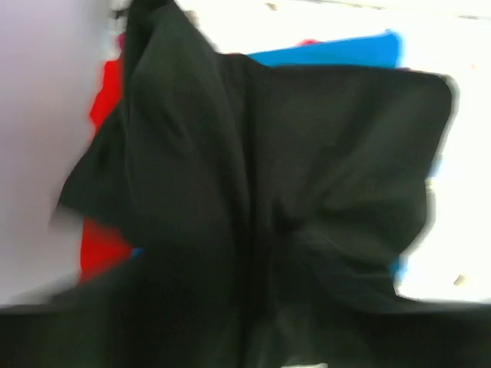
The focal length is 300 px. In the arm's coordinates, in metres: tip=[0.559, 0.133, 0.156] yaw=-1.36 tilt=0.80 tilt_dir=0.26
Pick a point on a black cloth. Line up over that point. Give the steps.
Black cloth: pixel (266, 185)
Going straight down, the gripper lands at: (235, 232)
Offset right in the picture ≈ 0.015 m
Offset up in the picture ≈ 0.024 m
Picture right, in the arm's axes = (cos(yaw), sin(yaw)) = (cos(-1.36), sin(-1.36)) = (0.209, -0.978)
Picture up, in the arm's axes = (-sin(yaw), cos(yaw)) = (0.978, 0.209)
Move = offset right × picture right + offset up × picture up = 0.015 × (0.209, -0.978) + 0.024 × (0.978, 0.209) = (0.027, -0.010) m
Goal = tip + move = (0.559, 0.133) + (0.027, -0.010) = (0.586, 0.123) m
Distance to move = √(0.027² + (-0.010)²) = 0.029 m
Lined up before the move (within 0.02 m)? 0.029 ≥ 0.02, so no
